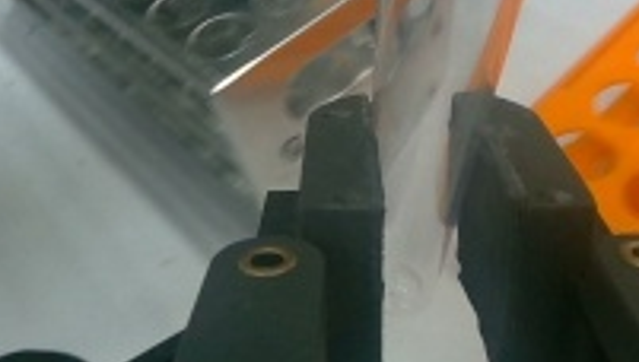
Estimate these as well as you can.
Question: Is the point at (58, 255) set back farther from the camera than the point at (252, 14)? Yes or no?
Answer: Yes.

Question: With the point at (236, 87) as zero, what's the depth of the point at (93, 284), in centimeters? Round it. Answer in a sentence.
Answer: The distance from the camera to the point at (93, 284) exceeds that to the point at (236, 87) by 6 centimeters.

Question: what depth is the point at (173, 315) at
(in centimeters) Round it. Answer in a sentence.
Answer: The point at (173, 315) is at a depth of 23 centimeters.

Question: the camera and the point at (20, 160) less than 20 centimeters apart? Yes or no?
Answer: No.

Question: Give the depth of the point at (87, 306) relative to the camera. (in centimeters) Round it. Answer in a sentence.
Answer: The distance from the camera to the point at (87, 306) is 24 centimeters.

